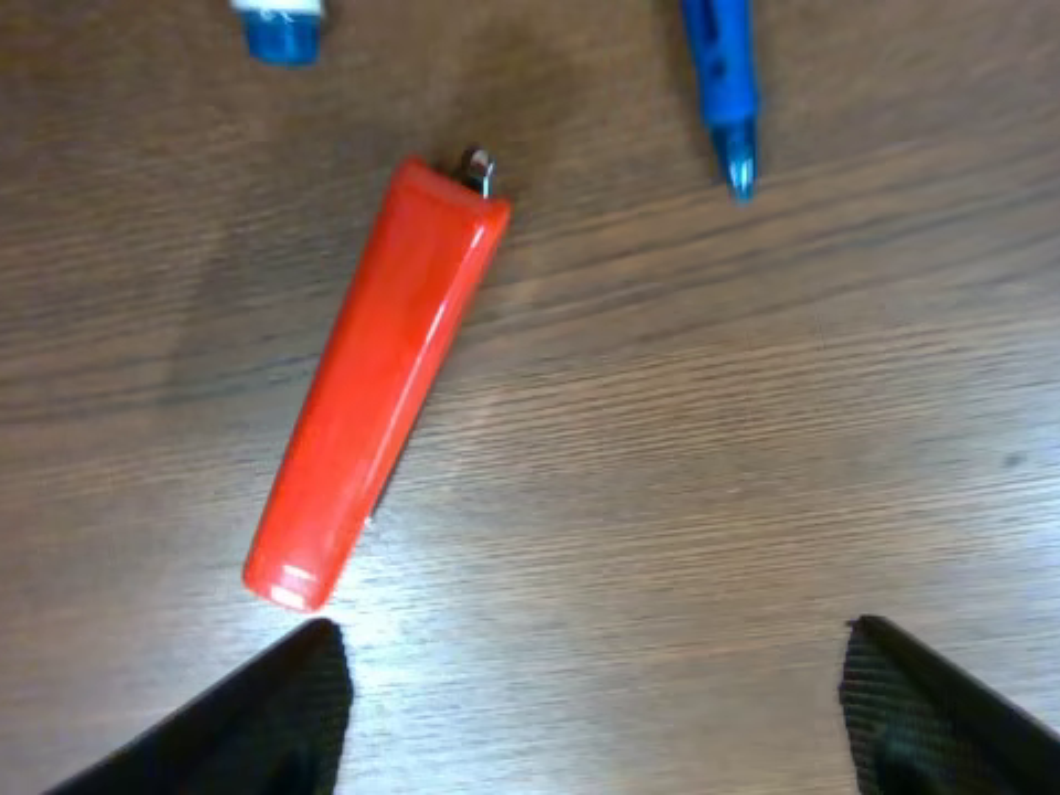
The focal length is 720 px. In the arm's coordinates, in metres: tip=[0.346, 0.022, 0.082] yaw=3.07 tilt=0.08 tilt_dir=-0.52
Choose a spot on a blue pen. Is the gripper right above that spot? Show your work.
Blue pen: pixel (727, 51)
Spot straight below the gripper: (627, 384)
Error right in the picture ≈ 0.018 m
Error up in the picture ≈ 0.074 m
Picture right, in the arm's axes = (cos(yaw), sin(yaw)) = (cos(3.07), sin(3.07)) = (-0.997, 0.072)
Picture up, in the arm's axes = (-sin(yaw), cos(yaw)) = (-0.072, -0.997)
Move = error right × picture right + error up × picture up = 0.018 × (-0.997, 0.072) + 0.074 × (-0.072, -0.997) = (-0.023, -0.072) m
Target = tip + move = (0.346, 0.022) + (-0.023, -0.072) = (0.323, -0.050) m
Distance to move = √((-0.023)² + (-0.072)²) = 0.076 m
Lined up (within 0.02 m)? 0.076 ≥ 0.02, so no
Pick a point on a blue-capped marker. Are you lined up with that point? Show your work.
Blue-capped marker: pixel (285, 40)
Spot straight below the gripper: (627, 384)
Error right in the picture ≈ -0.068 m
Error up in the picture ≈ 0.076 m
Picture right, in the arm's axes = (cos(yaw), sin(yaw)) = (cos(3.07), sin(3.07)) = (-0.997, 0.072)
Picture up, in the arm's axes = (-sin(yaw), cos(yaw)) = (-0.072, -0.997)
Move = error right × picture right + error up × picture up = -0.068 × (-0.997, 0.072) + 0.076 × (-0.072, -0.997) = (0.062, -0.081) m
Target = tip + move = (0.346, 0.022) + (0.062, -0.081) = (0.408, -0.059) m
Distance to move = √(0.062² + (-0.081)²) = 0.102 m
Lined up (within 0.02 m)? 0.102 ≥ 0.02, so no
